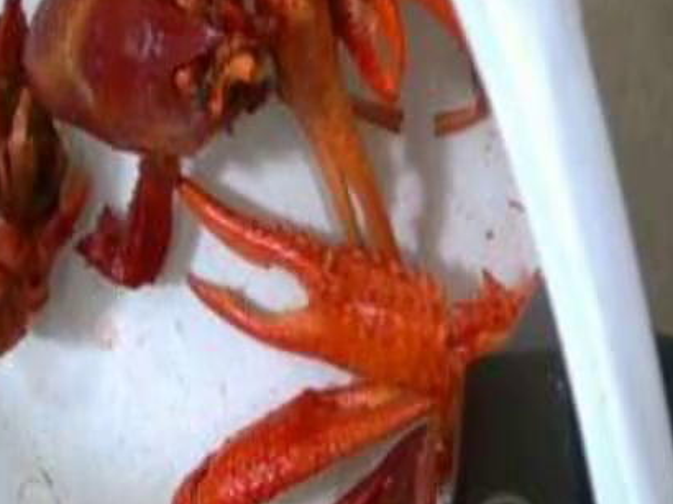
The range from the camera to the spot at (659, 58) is 0.69 m.
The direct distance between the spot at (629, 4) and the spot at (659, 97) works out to 0.07 m.
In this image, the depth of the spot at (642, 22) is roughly 0.69 m.
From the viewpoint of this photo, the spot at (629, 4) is 0.70 m away.
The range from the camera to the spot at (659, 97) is 0.70 m.
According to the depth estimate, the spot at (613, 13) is 0.71 m from the camera.
